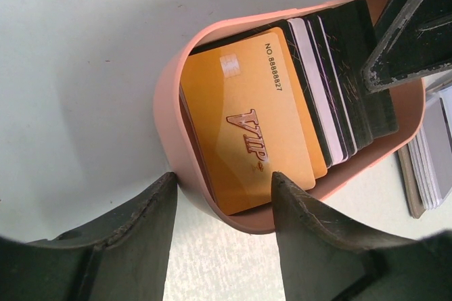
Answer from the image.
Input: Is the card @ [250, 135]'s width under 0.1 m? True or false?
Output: True
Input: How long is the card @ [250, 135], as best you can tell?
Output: 0.083 m
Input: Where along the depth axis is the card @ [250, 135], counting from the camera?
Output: 0.152 m
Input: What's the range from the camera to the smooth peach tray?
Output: 0.167 m
